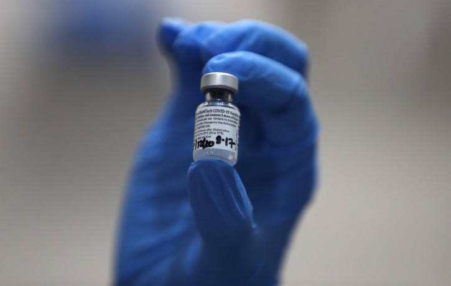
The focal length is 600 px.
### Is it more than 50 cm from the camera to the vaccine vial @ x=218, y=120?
no

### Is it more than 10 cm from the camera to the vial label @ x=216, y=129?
yes

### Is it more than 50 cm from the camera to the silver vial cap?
no

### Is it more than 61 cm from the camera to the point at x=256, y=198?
no

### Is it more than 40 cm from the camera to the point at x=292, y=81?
no

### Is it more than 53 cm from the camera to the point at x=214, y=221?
no

